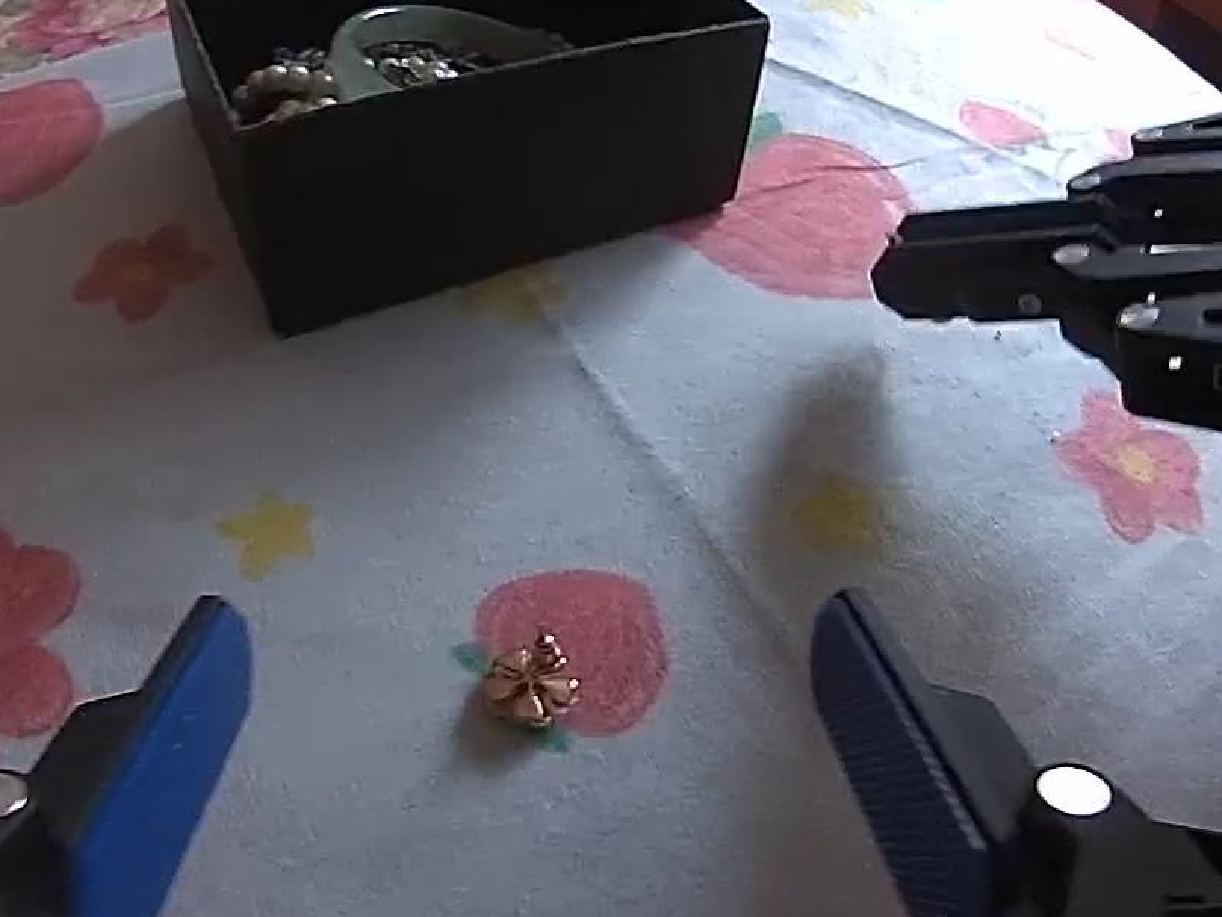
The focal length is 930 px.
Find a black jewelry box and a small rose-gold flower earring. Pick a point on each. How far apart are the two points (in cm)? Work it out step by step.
Black jewelry box: pixel (478, 123), depth: about 18.8 cm
Small rose-gold flower earring: pixel (528, 680), depth: about 14.9 cm
Difference across the image: about 10.3 cm
Depth difference = 18.8 - 14.9 = 3.9 cm
Distance = sqrt(difference across the image^2 + depth difference^2) = sqrt(10.3^2 + 3.9^2) = 11.0 cm
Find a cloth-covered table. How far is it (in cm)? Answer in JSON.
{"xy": [383, 471], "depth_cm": 18.3}
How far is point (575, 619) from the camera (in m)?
0.16
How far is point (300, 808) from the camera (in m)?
0.14
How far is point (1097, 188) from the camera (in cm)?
17.8
